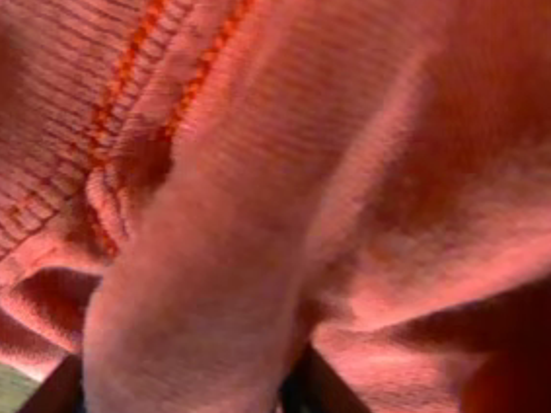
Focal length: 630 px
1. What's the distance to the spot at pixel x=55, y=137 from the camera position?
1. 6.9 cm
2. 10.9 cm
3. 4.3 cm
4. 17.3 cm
1. 6.9 cm
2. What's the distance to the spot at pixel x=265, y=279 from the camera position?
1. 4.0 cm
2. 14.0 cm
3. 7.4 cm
3. 7.4 cm
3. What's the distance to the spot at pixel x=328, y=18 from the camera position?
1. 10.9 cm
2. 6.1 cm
2. 6.1 cm
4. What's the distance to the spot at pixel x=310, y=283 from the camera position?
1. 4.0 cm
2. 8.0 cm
2. 8.0 cm
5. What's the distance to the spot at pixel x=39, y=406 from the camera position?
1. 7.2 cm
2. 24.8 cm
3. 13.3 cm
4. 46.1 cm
1. 7.2 cm
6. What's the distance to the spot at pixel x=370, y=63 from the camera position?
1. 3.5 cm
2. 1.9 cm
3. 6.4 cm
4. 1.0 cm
3. 6.4 cm
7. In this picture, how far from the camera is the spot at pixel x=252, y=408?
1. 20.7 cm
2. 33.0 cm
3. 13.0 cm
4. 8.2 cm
4. 8.2 cm
